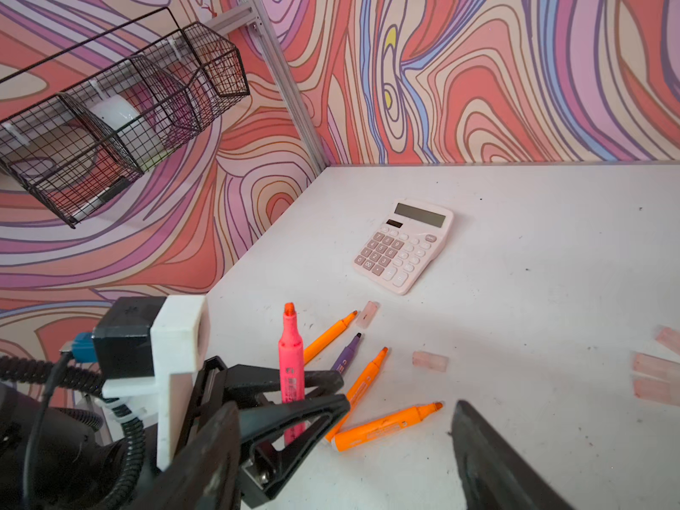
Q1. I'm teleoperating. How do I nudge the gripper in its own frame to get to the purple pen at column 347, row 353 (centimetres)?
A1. right 1.2; down 18.8; forward 21.5

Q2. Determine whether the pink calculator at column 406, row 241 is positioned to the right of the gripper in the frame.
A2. Yes

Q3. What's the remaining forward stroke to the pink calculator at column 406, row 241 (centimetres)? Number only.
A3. 35.0

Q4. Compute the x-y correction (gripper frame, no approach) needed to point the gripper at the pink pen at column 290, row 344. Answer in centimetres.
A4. left 2.8; down 3.4

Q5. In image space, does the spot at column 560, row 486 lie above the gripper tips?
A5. No

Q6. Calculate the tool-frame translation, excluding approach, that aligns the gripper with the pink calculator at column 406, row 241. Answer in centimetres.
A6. right 10.9; down 10.0

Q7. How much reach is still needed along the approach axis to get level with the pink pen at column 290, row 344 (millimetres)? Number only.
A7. 68

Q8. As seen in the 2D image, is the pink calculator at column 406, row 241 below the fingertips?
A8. No

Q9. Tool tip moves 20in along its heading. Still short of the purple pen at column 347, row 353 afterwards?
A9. No

